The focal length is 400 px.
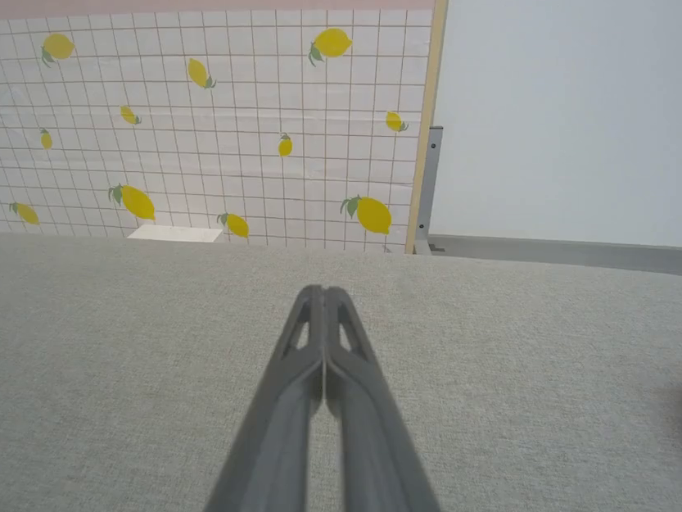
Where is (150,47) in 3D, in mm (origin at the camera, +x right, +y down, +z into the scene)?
(-396, -433, 810)

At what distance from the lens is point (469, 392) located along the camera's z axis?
26.6cm

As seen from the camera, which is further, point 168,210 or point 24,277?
point 168,210

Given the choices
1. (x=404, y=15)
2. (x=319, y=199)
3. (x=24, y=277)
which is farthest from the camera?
(x=319, y=199)

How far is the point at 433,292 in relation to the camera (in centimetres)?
37.4

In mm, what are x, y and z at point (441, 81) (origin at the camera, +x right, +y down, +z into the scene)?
(231, -401, 952)

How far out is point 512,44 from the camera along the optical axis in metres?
0.907

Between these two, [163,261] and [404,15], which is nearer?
[163,261]

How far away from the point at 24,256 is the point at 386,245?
2.348 feet

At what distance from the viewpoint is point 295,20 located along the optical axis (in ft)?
2.537

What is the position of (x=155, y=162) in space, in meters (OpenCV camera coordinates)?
(-0.438, -0.221, 0.929)

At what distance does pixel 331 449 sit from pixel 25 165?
1.135m

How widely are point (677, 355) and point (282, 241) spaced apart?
79.8 centimetres

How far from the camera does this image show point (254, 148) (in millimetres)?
894

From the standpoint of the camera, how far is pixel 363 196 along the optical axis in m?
0.923

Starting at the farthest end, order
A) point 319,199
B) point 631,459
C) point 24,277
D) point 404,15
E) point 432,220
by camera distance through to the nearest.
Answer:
point 432,220, point 319,199, point 404,15, point 24,277, point 631,459

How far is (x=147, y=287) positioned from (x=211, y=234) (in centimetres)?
63.8

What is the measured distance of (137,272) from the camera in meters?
0.390

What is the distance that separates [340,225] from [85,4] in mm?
708

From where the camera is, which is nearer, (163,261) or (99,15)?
(163,261)

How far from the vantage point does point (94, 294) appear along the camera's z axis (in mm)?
350

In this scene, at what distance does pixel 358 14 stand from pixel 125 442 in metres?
0.794

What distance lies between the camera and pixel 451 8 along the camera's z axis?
88.1cm
